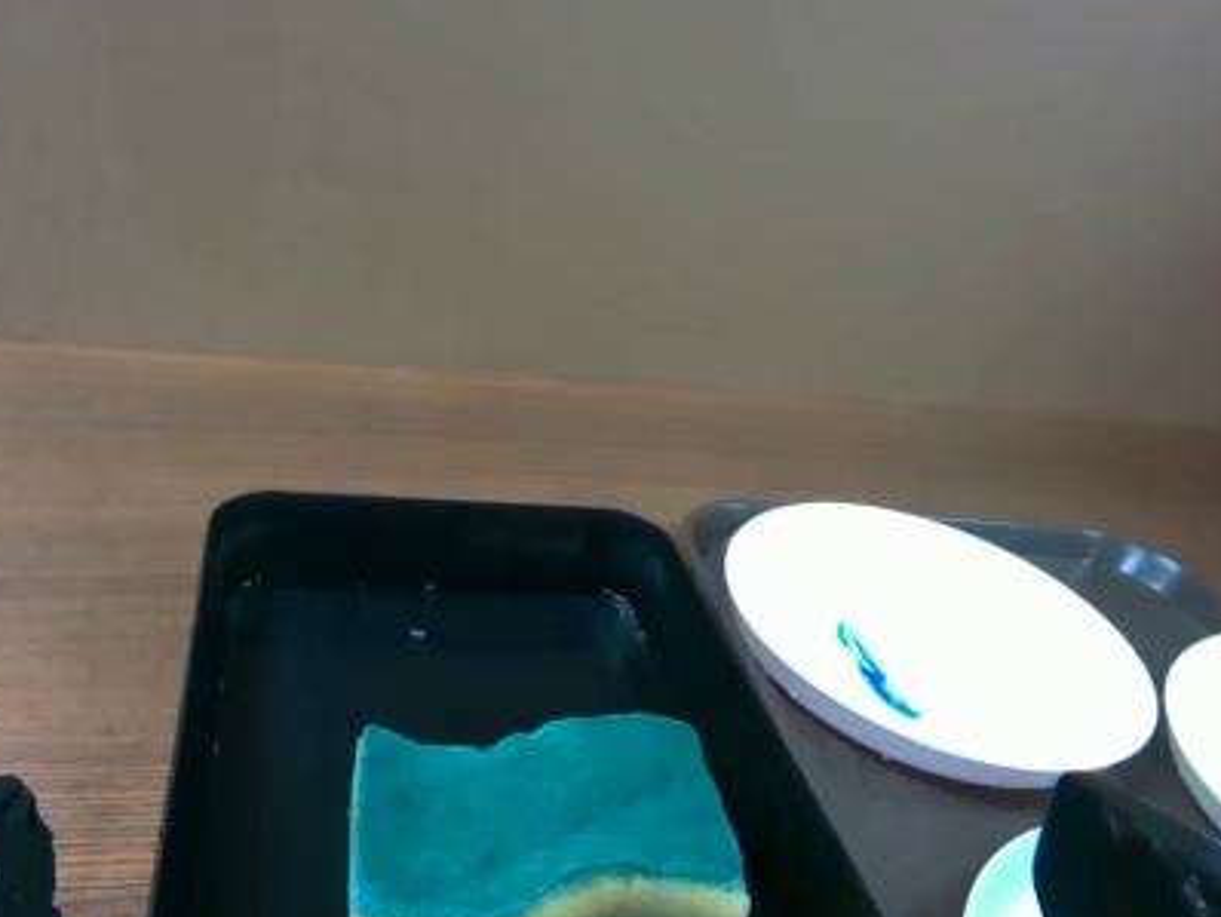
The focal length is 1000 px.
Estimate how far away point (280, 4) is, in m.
0.503
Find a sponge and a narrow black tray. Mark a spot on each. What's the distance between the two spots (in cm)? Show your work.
Sponge: pixel (547, 844), depth ≈ 27.6 cm
Narrow black tray: pixel (458, 624), depth ≈ 40.3 cm
Offset across the image ≈ 5.6 cm
Depth offset = 40.3 − 27.6 = 12.7 cm
Distance = √(offset across the image² + depth offset²) = √(5.6² + 12.7²) = 13.9 cm
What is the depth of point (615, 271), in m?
0.624
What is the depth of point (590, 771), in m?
0.304
